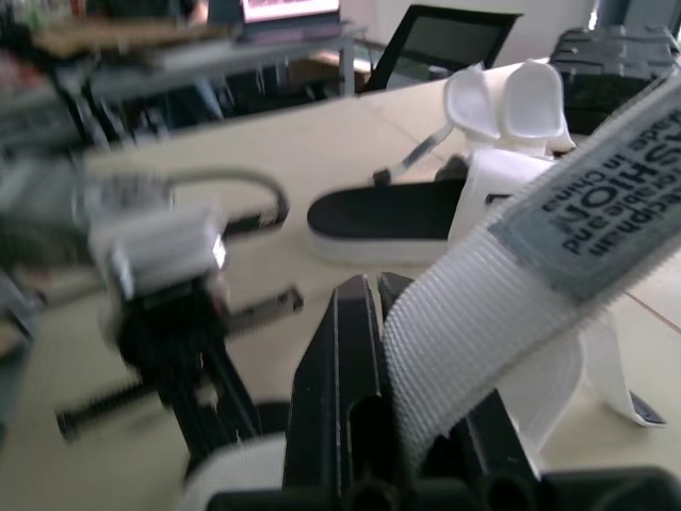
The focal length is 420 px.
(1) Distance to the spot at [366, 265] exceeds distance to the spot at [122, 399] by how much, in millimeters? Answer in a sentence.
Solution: I'd say 134 millimetres.
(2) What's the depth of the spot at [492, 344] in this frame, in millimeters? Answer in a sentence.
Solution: It's 72 millimetres away.
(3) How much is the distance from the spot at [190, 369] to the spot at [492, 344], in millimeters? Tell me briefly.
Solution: Estimated: 158 millimetres.
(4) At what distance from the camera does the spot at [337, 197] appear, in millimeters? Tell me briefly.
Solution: 365 millimetres.
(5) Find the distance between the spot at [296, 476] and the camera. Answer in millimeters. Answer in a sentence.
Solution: It's roughly 62 millimetres from the lens.
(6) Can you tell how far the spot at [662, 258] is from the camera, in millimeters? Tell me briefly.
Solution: Close to 64 millimetres.
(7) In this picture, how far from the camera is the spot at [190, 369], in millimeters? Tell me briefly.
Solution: Roughly 192 millimetres.
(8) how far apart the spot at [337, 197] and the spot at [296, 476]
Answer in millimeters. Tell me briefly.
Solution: About 314 millimetres, straight-line.
